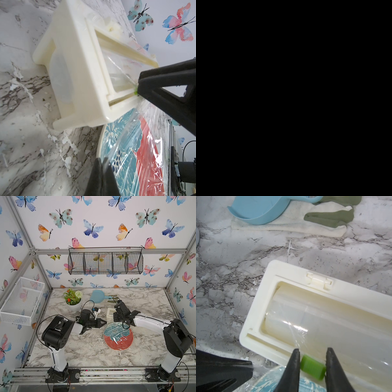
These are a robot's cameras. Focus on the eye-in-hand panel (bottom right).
(1) How far are the fingers' ends from the cream dispenser box near (373,305)?
Solution: 7.2 cm
(2) gap between jaw tips and the cream-and-olive cloth near (305,224)?
Solution: 20.0 cm
